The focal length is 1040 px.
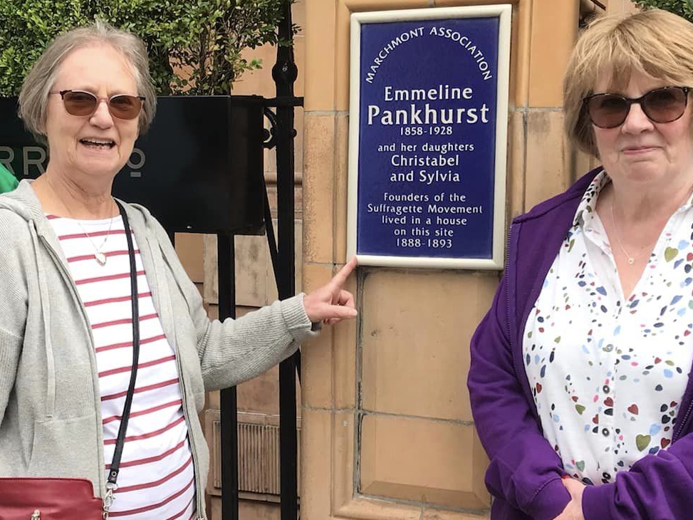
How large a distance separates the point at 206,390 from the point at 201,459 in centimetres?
20

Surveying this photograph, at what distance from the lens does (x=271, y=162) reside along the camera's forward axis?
19.2ft

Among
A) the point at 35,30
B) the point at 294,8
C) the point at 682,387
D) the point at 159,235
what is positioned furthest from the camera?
the point at 294,8

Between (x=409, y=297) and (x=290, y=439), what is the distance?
77 cm

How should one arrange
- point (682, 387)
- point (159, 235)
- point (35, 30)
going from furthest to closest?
point (35, 30) > point (159, 235) > point (682, 387)

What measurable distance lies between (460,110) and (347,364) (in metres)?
0.73

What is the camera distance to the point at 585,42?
219 cm

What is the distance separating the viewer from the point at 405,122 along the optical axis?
8.57ft

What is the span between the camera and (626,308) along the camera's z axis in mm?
2111

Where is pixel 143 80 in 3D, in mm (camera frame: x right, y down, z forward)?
(-476, -421, 2412)

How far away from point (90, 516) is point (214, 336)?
633 mm

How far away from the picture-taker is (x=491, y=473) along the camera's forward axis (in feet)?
7.65

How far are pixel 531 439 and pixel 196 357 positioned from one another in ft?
2.62

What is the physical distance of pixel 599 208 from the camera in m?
2.29

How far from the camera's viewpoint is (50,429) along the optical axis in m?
2.12

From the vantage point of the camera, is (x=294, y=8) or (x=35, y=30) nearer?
(x=35, y=30)

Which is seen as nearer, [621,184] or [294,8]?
[621,184]

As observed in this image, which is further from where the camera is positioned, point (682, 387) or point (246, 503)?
point (246, 503)

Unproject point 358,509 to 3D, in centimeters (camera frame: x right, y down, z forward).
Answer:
(3, 68, 282)

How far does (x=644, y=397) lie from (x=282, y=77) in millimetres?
1439

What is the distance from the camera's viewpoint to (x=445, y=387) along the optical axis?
8.91ft

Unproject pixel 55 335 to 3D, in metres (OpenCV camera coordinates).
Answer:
(-0.62, 0.16, 2.14)

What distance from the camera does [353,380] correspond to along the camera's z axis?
279 cm
